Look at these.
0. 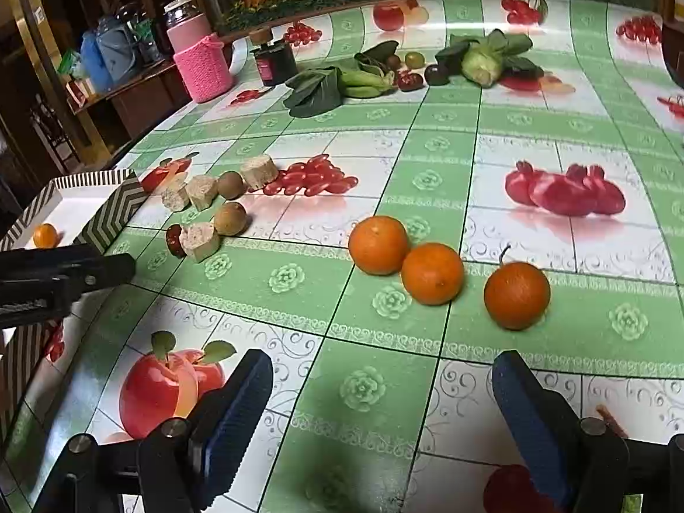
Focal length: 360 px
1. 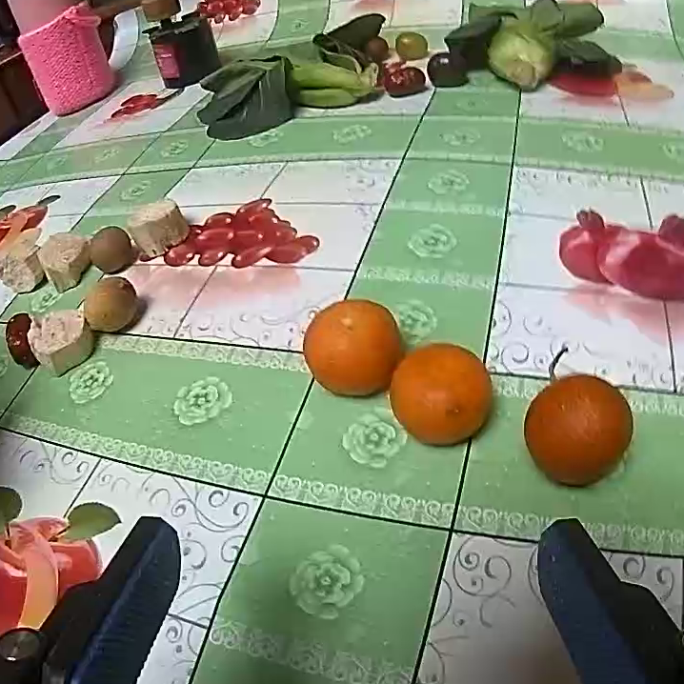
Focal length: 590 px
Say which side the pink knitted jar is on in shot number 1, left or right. left
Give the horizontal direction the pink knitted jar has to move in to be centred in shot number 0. right
